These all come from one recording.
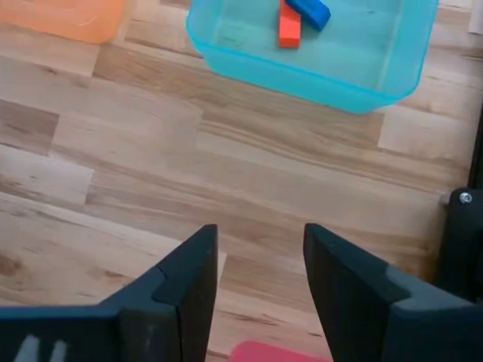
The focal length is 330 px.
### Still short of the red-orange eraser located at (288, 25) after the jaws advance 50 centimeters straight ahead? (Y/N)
N

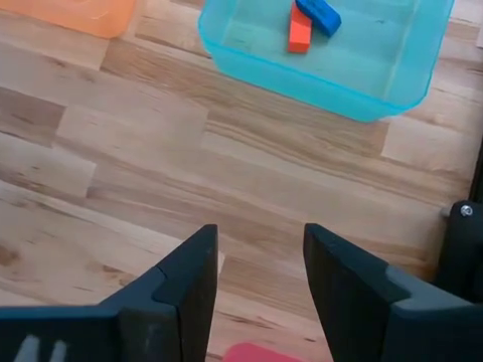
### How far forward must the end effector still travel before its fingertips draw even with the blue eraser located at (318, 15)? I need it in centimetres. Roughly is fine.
~25 centimeters

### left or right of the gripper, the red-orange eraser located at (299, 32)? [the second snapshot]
Right

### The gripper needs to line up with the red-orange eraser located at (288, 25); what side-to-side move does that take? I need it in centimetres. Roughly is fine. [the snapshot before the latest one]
4 centimeters right

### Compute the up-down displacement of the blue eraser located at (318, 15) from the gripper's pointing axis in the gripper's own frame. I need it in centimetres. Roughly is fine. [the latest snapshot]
10 centimeters up

